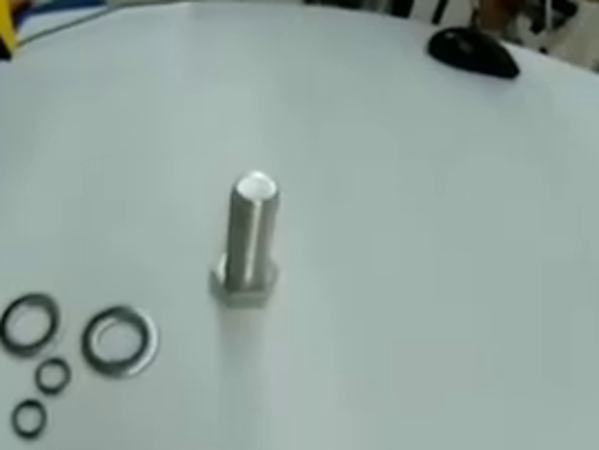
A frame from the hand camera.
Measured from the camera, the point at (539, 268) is 11.3 inches away.
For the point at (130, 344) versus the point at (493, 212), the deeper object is the point at (493, 212).
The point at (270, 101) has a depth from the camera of 13.9 inches.
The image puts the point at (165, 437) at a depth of 6.9 inches.
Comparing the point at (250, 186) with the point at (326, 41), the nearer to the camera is the point at (250, 186).
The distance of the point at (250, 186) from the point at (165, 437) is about 4.3 inches.
